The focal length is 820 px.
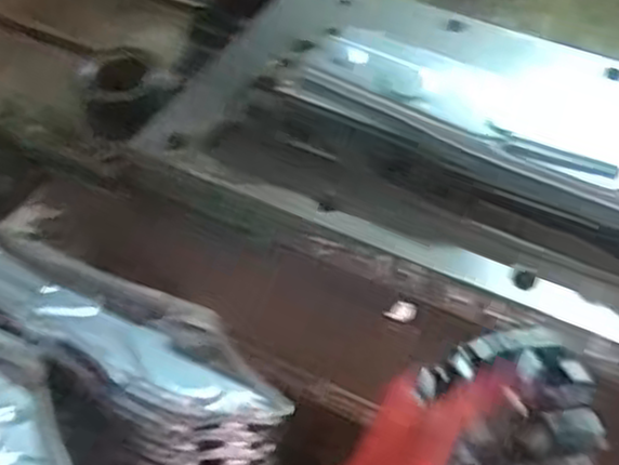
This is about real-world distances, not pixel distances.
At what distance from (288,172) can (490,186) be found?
15.1 centimetres

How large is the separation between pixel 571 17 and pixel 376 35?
0.962 m

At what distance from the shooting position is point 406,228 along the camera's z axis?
584mm

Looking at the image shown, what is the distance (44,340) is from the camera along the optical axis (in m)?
0.567

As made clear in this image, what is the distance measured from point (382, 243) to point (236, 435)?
0.167m

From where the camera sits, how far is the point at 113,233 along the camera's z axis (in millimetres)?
674

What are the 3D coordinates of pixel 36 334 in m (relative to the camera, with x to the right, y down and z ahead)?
(-0.178, 0.066, 0.555)

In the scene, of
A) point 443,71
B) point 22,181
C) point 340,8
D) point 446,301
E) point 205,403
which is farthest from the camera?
point 22,181

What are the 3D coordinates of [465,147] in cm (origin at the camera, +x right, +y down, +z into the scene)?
(11.3, -6.1, 58.3)

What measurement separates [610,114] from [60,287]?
1.426 feet

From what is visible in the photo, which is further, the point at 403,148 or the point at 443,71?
the point at 443,71

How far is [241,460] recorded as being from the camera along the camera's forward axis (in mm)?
529

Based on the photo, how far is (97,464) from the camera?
61.8cm

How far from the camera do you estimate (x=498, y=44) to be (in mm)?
709

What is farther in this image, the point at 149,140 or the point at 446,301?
the point at 149,140

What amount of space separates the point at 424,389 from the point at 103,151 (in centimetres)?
37.9

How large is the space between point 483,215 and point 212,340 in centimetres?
21.6

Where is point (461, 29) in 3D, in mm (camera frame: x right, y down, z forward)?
(140, -186, 732)

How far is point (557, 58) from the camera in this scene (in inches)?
27.46

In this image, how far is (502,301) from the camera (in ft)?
1.845

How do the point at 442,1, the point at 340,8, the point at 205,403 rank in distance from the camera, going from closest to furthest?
the point at 205,403 → the point at 340,8 → the point at 442,1

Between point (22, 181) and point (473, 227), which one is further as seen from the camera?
point (22, 181)

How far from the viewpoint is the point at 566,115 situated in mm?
616
